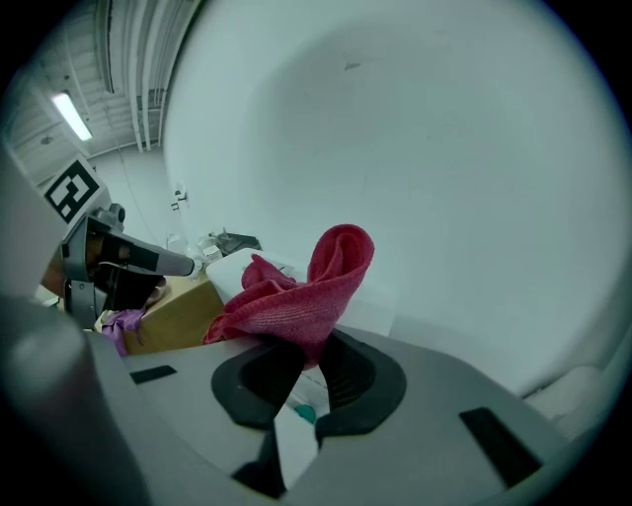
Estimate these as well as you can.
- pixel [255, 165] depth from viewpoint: 38.2 cm
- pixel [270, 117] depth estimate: 28.5 cm
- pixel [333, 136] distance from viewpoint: 22.8 cm
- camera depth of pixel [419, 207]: 19.4 cm
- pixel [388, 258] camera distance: 25.5 cm
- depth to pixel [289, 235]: 40.1 cm
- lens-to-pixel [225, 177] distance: 51.6 cm
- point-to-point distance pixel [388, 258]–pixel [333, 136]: 24.1 cm
